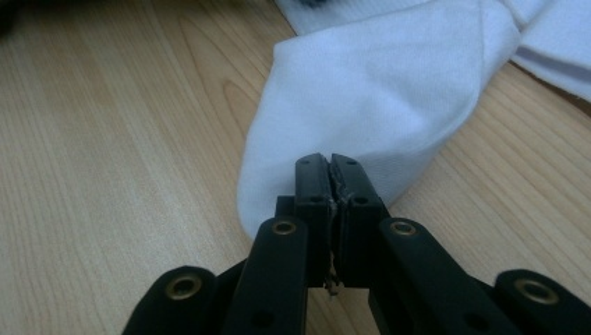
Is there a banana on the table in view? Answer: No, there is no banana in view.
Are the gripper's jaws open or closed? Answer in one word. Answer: Closed
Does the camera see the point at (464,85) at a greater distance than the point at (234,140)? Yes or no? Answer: No.
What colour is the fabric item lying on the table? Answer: The fabric item is white.
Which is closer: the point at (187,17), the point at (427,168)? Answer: The point at (427,168).
